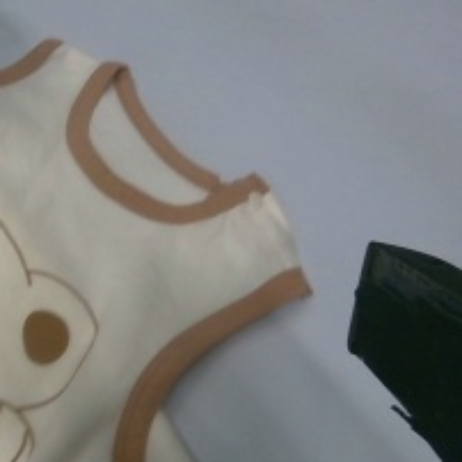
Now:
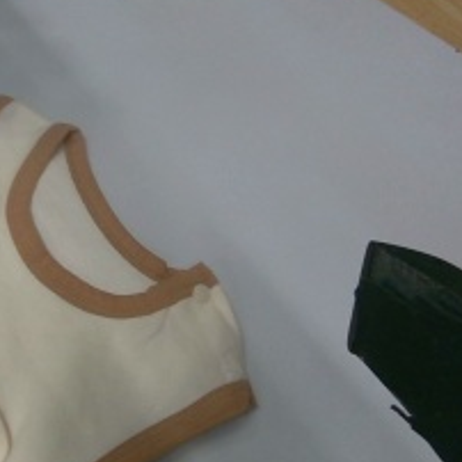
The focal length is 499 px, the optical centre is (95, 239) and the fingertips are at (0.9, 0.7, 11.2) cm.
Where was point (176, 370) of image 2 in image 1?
[238, 263]
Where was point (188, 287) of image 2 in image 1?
[243, 194]
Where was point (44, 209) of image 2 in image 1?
[101, 135]
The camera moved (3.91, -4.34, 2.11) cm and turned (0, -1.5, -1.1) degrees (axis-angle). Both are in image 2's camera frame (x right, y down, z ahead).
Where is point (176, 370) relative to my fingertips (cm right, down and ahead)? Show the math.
Match in image 1: (238, 263)
Lens distortion: small
With the camera's turn undone = (238, 263) rotated by (0, 1.5, 1.1) degrees = (252, 266)
Disparity in y = 266 − 370 = -104 px
Pixels from centre = 266 − 239 = 27 px
Depth = (focal length × move down − pixels from centre × move ahead) ÷ disparity = (499 × (-4.34) − 27 × 2.11) ÷ (-104) = (-2165.66 − 56.97) ÷ (-104) = -2222.63 ÷ (-104) = 21.4 cm
Right of the camera = (x − centre x) × depth ÷ focal length = (176 − 95) × 21.4 ÷ 499 = 3.5 cm
Down from the camera = (y − centre y) × depth ÷ focal length = (370 − 239) × 21.4 ÷ 499 = 5.6 cm
Offset = (right, down, depth) − fingertips = (3.5, 5.6, 21.4) − (0.9, 0.7, 11.2) = (2.6, 4.9, 10.2) cm
Would closing now pinch that exact spot? no
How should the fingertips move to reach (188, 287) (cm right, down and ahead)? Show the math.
Match in image 1: (243, 194)
Lens distortion: small
With the camera's turn undone = (243, 194) rotated by (0, 1.5, 1.1) degrees = (258, 197)
Disparity in y = 197 − 287 = -90 px
Pixels from centre = 197 − 239 = -42 px
Depth = (focal length × move down − pixels from centre × move ahead) ÷ disparity = (499 × (-4.34) − (-42) × 2.11) ÷ (-90) = (-2165.66 − (-88.62)) ÷ (-90) = -2077.04 ÷ (-90) = 23.1 cm
Right of the camera = (x − centre x) × depth ÷ focal length = (188 − 95) × 23.1 ÷ 499 = 4.3 cm
Down from the camera = (y − centre y) × depth ÷ focal length = (287 − 239) × 23.1 ÷ 499 = 2.2 cm
Offset = (right, down, depth) − fingertips = (4.3, 2.2, 23.1) − (0.9, 0.7, 11.2) = (3.4, 1.5, 11.9) cm
Would closing now pinch that exact spot? no
